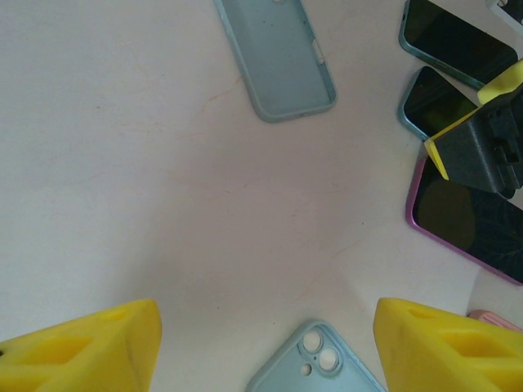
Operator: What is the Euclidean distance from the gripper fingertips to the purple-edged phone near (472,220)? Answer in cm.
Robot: About 26.8 cm.
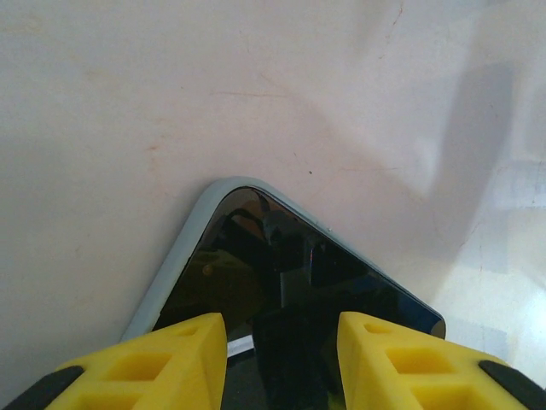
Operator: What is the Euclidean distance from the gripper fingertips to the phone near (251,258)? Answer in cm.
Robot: About 2.2 cm.
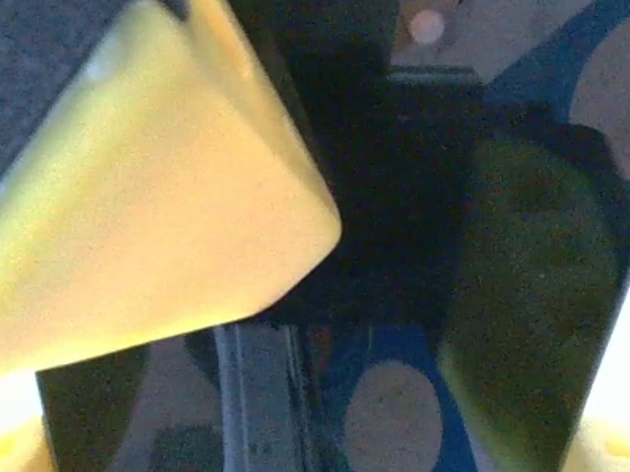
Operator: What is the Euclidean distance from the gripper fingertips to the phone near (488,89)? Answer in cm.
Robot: About 6.0 cm.
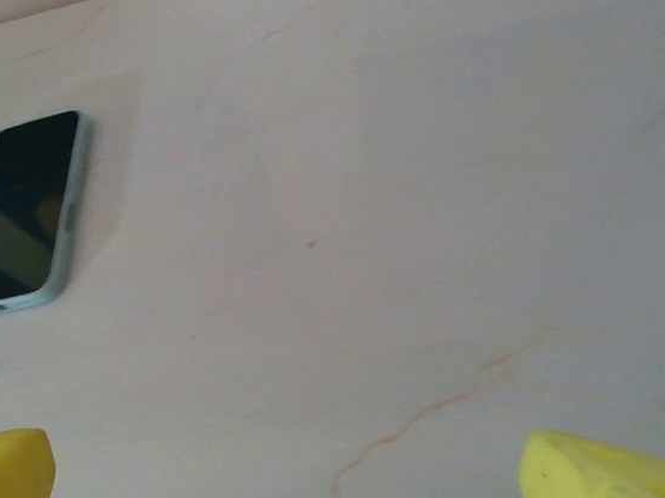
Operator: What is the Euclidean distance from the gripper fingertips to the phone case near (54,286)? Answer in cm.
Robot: About 20.6 cm.
